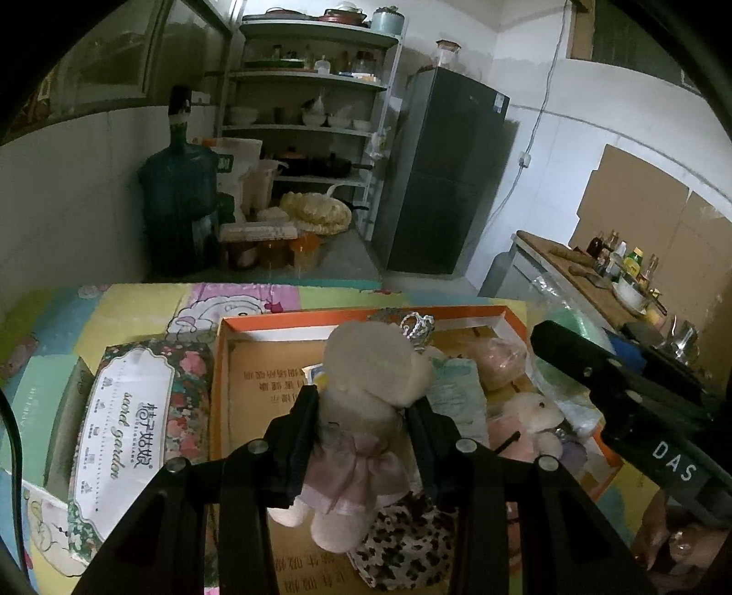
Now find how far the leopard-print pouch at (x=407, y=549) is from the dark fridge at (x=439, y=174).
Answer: 185.4 cm
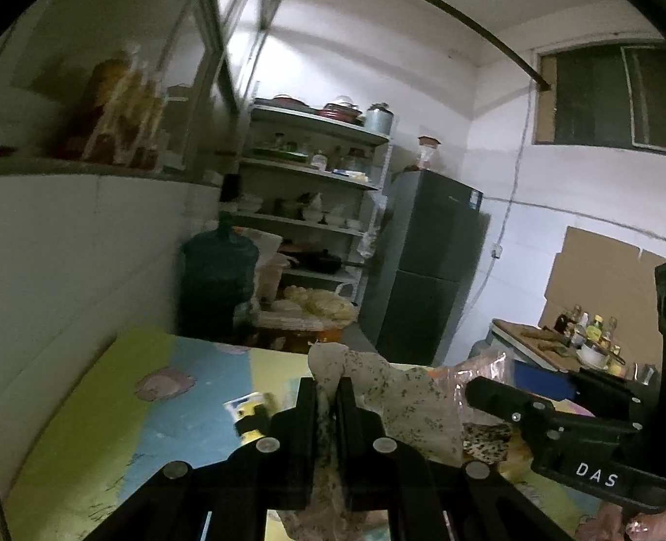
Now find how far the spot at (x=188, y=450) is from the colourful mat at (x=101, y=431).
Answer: 10.4 cm
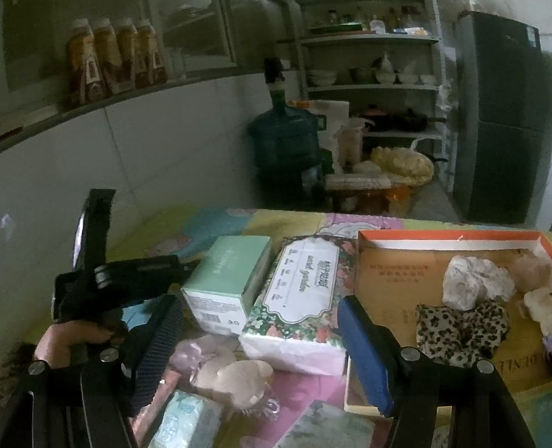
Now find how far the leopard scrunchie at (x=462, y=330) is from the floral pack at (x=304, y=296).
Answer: 15.0 cm
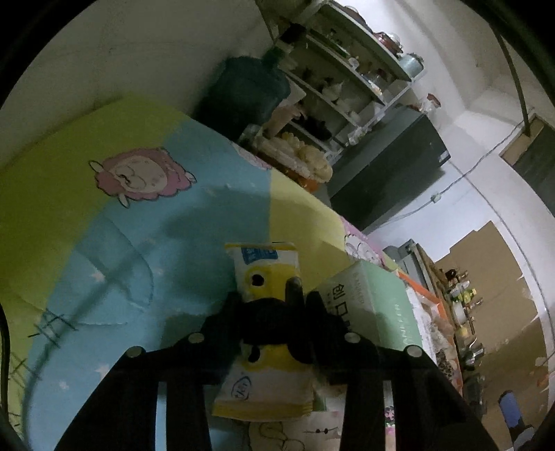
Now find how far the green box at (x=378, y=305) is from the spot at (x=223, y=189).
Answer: 15.5 cm
